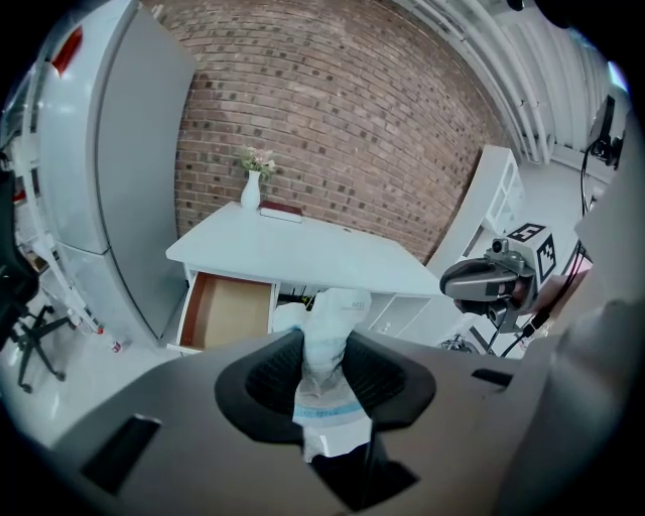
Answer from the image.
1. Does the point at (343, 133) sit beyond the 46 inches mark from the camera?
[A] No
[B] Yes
A
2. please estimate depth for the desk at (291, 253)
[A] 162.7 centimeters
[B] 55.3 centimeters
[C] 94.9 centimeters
B
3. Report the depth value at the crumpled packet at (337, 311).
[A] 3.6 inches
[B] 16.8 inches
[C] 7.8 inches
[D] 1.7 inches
A
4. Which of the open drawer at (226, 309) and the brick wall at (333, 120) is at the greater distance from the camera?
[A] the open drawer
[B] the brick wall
B
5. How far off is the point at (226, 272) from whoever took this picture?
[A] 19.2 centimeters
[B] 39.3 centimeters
B
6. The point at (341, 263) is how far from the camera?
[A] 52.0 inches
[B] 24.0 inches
B
